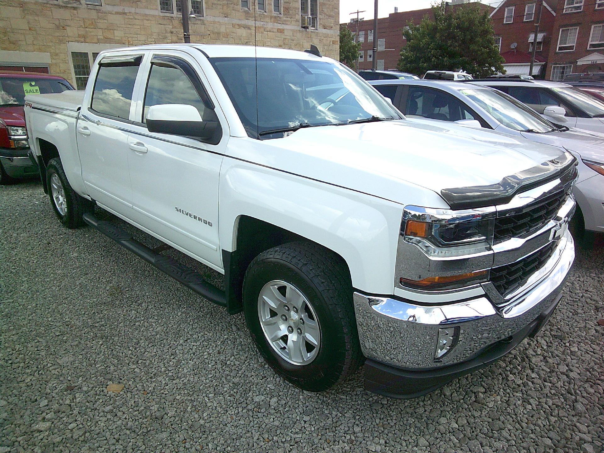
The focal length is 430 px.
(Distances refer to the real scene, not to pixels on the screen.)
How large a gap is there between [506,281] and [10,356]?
3.09 metres

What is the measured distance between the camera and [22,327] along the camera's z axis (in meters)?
3.17

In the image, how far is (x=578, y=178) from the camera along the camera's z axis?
4223 millimetres

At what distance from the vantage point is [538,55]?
41.0 metres

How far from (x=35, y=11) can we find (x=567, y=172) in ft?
71.1

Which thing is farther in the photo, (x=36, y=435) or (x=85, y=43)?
(x=85, y=43)

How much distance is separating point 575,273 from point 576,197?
75 cm

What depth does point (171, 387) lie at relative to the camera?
8.42 feet

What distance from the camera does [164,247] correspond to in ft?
13.4

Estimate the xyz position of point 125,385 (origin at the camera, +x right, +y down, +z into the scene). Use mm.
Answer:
(-1066, 961, 2570)

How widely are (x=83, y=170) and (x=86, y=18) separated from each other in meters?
18.8

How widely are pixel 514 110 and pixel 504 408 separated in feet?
14.5

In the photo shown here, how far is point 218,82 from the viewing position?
2742mm

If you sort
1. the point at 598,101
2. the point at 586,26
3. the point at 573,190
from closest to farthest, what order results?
the point at 573,190
the point at 598,101
the point at 586,26

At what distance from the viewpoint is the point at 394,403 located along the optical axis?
249 centimetres

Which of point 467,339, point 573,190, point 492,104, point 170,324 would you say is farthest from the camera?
point 492,104

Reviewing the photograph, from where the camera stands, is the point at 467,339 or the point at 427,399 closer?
the point at 467,339

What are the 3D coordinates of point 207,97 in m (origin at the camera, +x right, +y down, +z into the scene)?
(-0.62, -0.84, 2.78)

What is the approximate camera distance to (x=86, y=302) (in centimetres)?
353

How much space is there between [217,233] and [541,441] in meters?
2.13

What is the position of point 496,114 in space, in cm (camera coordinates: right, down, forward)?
(247, -142, 541)

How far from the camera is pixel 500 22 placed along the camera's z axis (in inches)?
1660
